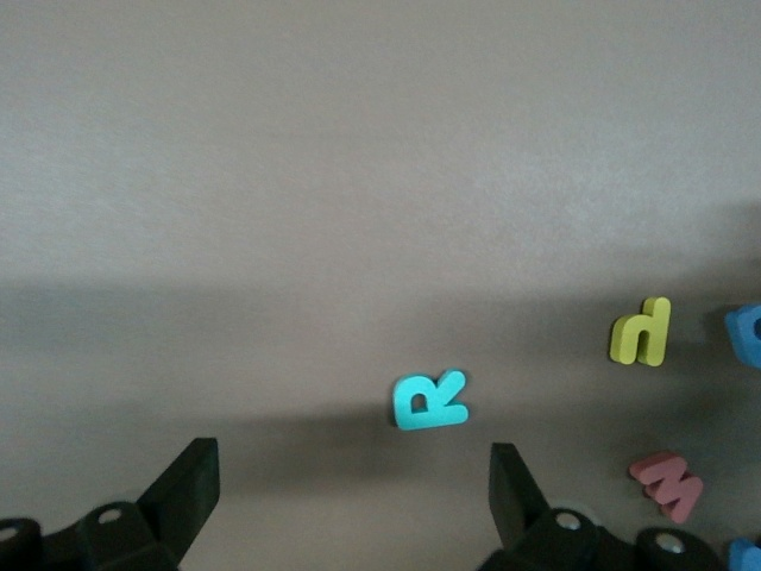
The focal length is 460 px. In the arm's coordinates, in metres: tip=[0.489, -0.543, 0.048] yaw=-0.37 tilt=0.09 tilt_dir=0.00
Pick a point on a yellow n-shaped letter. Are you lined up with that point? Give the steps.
Yellow n-shaped letter: pixel (637, 338)
Going straight down, the gripper lands at: (352, 415)
Error right in the image ≈ 0.137 m
Error up in the image ≈ 0.034 m
Image right, in the arm's axes = (cos(yaw), sin(yaw)) = (cos(-0.37), sin(-0.37)) = (0.932, -0.362)
Image up, in the arm's axes = (-sin(yaw), cos(yaw)) = (0.362, 0.932)
Move = error right × image right + error up × image up = 0.137 × (0.932, -0.362) + 0.034 × (0.362, 0.932) = (0.140, -0.018) m
Goal = tip + move = (0.489, -0.543) + (0.140, -0.018) = (0.629, -0.561) m
Length of the move = √(0.140² + (-0.018)²) = 0.141 m
Lined up (within 0.02 m)? 0.141 ≥ 0.02, so no
